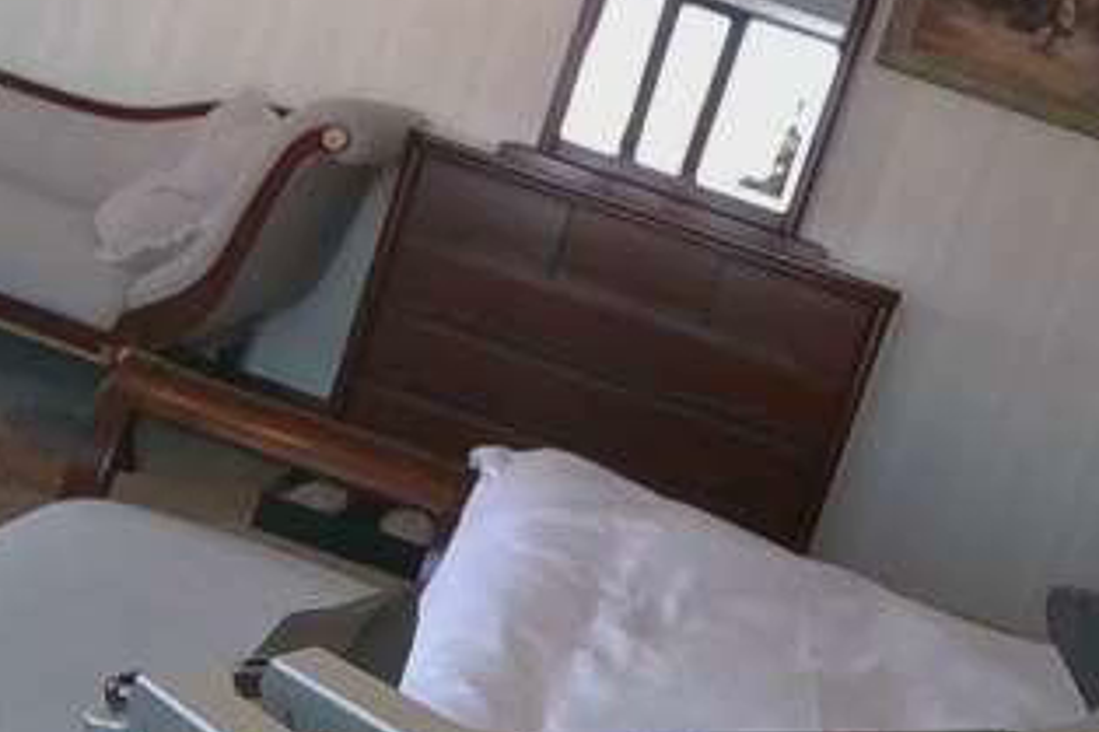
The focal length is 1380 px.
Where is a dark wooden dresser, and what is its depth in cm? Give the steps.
Location: (540, 306)
Edges: (375, 270), (851, 413)
Apparent span = sqrt((851 - 375)^2 + (413 - 270)^2) = 497 px
Physical span ≈ 112.9 cm
Distance = focal length * physical span / apparent span = 1380 * 112.9 / 497 = 313.5 cm
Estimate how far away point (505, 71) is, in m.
3.56
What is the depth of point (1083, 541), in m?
3.62
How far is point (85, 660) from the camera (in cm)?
120.4
